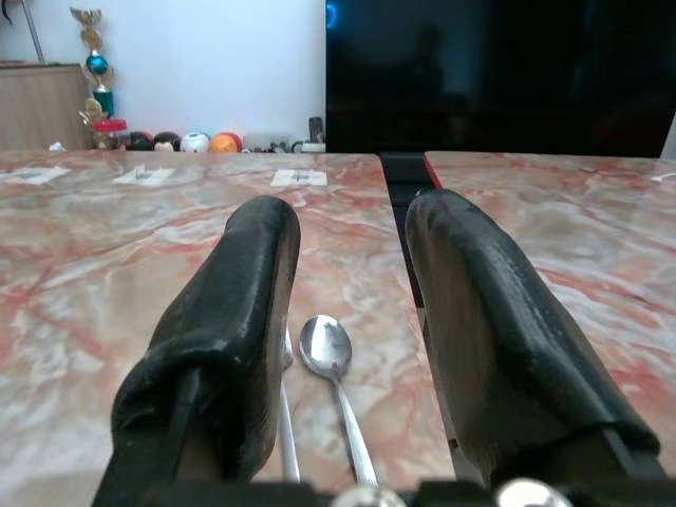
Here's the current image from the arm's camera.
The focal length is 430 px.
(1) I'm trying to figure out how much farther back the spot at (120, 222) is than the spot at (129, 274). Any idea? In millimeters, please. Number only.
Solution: 133
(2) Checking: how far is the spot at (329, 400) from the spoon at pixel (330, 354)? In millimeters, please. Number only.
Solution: 39
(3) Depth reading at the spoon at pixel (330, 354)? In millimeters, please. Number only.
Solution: 328
